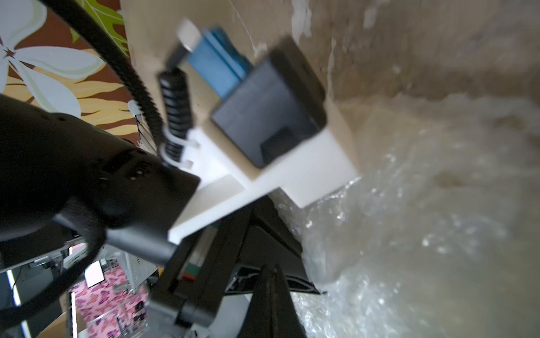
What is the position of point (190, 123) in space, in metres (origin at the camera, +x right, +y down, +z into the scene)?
(-0.032, -0.018, 0.079)

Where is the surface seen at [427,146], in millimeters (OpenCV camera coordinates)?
(71, -9, 85)

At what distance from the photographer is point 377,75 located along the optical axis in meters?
0.092

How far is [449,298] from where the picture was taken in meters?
0.091

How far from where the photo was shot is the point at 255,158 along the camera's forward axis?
0.229ft

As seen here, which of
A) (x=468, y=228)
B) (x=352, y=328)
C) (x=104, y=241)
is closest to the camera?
(x=468, y=228)

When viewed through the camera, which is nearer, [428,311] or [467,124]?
[467,124]

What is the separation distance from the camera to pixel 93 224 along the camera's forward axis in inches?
3.99

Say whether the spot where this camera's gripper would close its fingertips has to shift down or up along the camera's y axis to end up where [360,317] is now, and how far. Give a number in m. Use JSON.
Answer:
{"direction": "down", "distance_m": 0.044}

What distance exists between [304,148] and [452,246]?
0.281 ft

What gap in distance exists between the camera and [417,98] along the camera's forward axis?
8.3 centimetres

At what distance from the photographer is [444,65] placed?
0.246 ft

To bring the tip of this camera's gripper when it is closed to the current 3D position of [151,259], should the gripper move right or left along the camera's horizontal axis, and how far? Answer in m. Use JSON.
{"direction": "left", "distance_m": 0.070}

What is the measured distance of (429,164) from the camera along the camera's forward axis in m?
0.086

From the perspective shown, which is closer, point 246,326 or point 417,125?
point 246,326

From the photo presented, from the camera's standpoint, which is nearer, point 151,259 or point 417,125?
point 417,125

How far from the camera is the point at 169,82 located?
0.067 metres

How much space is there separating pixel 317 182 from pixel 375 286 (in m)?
0.091

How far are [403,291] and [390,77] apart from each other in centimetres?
10.6

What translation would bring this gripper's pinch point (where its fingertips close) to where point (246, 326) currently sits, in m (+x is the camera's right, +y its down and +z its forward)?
(-0.007, -0.004, -0.035)

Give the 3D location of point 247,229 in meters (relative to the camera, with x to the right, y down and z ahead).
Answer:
(-0.013, 0.034, 0.115)

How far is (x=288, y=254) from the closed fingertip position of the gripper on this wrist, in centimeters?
3.6

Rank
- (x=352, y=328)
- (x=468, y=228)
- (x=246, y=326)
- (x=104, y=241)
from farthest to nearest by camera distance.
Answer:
(x=352, y=328)
(x=104, y=241)
(x=468, y=228)
(x=246, y=326)

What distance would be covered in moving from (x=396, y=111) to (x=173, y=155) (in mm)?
109

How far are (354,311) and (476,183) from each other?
10.5 cm

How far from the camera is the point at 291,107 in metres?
0.058
